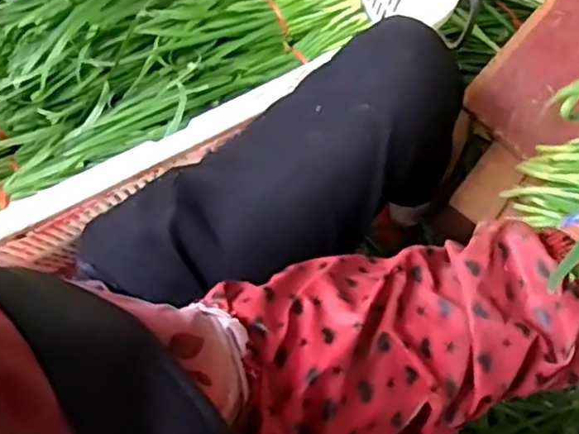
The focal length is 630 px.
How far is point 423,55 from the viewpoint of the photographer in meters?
0.478

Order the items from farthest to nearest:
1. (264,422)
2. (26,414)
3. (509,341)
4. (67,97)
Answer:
(67,97) > (509,341) > (264,422) > (26,414)

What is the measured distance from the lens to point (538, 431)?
2.396ft

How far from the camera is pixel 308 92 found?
50.2 centimetres

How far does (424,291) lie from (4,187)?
0.518 metres

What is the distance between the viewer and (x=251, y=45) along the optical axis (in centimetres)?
74.7

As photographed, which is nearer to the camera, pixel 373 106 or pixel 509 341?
pixel 509 341

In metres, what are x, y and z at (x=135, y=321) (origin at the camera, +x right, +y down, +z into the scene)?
(-0.060, 0.040, 0.253)

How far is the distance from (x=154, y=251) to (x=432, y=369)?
0.781 feet

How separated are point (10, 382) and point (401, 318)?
19.9cm

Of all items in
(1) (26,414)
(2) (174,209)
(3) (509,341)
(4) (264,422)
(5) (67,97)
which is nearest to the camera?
(1) (26,414)

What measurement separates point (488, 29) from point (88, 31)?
542mm

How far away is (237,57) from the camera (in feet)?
2.416

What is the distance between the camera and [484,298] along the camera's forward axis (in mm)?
335

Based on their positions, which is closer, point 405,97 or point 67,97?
point 405,97

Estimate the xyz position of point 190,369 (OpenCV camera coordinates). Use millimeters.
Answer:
(-39, 59, 259)

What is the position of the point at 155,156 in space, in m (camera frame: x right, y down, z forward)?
(-0.117, -0.054, 0.546)

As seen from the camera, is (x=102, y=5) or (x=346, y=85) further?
(x=102, y=5)

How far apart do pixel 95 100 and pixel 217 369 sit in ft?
1.661

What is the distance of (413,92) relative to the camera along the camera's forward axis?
0.482 metres

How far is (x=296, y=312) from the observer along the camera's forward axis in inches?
12.67

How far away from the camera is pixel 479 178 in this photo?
63.3 cm

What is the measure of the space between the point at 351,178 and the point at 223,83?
11.50 inches
